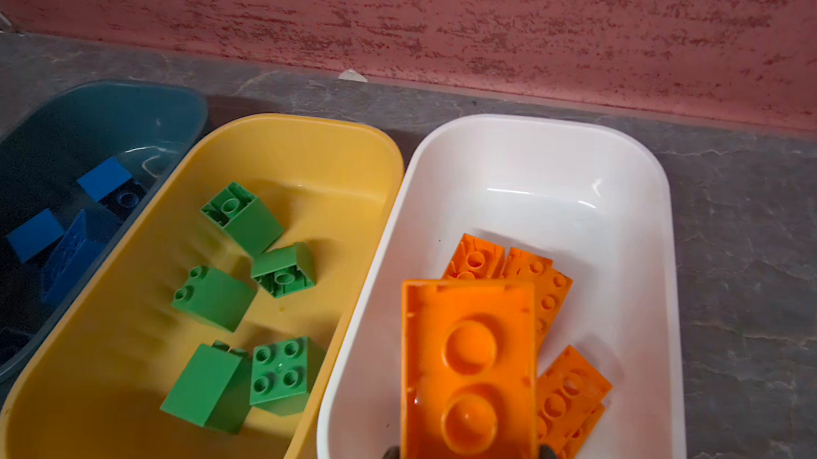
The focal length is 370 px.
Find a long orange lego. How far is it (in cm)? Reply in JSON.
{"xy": [468, 352], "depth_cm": 8.4}
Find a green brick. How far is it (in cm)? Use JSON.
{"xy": [207, 400], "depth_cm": 21.3}
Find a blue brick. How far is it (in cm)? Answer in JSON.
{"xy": [38, 233], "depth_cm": 28.6}
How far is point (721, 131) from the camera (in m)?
0.332
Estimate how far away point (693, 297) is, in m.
0.260
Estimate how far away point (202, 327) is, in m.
0.272
